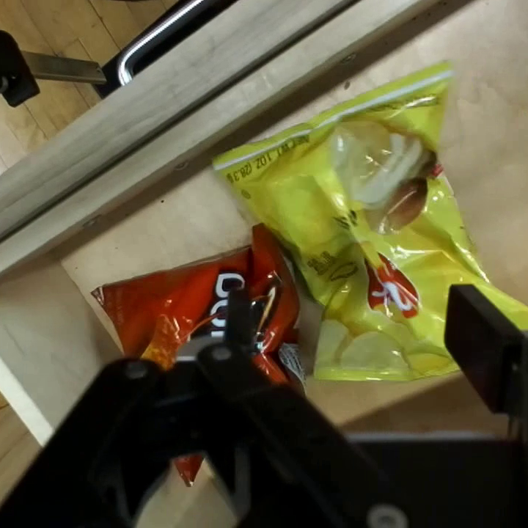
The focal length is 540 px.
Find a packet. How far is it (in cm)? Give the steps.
Location: (341, 182)
Endpoints: (328, 110), (441, 373)
Span in the image = √((441 − 328)² + (373 − 110)²) = 286 px
True span ≈ 15.1 cm
Distance from the camera = focal length × true span ÷ span in the image = 540 × 15.1 ÷ 286 = 28.5 cm
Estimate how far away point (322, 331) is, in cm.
32.0
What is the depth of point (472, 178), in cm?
29.1
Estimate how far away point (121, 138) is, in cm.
22.1
